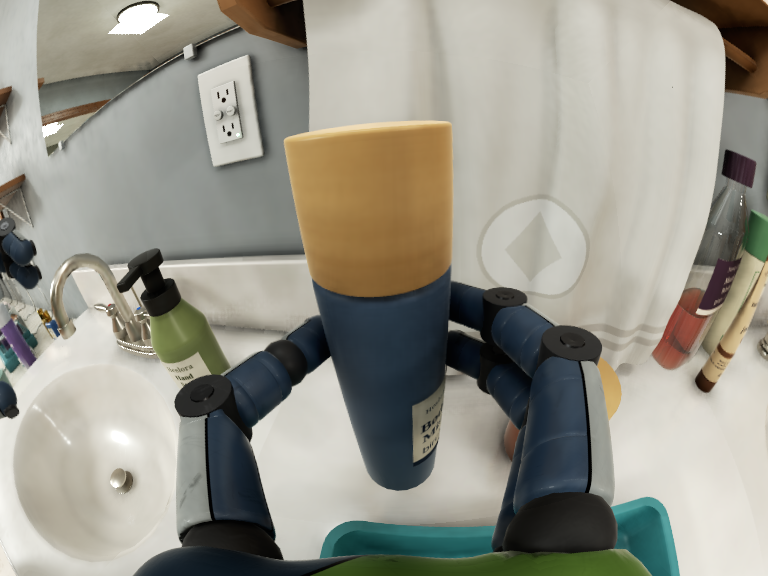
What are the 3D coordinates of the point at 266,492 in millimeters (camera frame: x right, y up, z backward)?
(-105, -184, -214)

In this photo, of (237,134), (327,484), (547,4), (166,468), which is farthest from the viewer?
(166,468)

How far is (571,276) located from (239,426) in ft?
0.768

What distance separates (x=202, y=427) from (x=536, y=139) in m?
0.230

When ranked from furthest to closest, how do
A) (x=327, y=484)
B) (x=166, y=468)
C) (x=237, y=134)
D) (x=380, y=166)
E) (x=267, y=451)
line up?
1. (x=166, y=468)
2. (x=237, y=134)
3. (x=267, y=451)
4. (x=327, y=484)
5. (x=380, y=166)

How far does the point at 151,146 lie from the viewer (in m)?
0.300

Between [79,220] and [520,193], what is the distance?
2.547ft

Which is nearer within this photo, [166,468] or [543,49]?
[543,49]

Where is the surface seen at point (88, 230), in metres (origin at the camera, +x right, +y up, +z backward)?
(-0.616, 0.120, -0.407)

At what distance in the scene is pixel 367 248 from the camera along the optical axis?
7.2 centimetres

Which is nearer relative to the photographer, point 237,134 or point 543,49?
point 543,49

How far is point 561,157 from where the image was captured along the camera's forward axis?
172 mm

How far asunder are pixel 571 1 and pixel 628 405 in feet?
1.227

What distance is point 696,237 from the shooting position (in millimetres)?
163

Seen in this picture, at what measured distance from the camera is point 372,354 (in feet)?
0.300

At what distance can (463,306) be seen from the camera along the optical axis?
0.106 m

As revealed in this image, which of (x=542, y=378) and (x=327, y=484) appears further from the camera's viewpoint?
(x=327, y=484)

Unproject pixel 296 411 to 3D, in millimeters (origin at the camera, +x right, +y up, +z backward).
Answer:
(-93, -131, -294)

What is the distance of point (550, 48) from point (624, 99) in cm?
6.3

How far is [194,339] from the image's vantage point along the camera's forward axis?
260mm

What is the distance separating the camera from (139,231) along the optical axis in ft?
1.258

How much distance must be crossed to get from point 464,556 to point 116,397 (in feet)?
1.919

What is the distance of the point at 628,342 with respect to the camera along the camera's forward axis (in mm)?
236
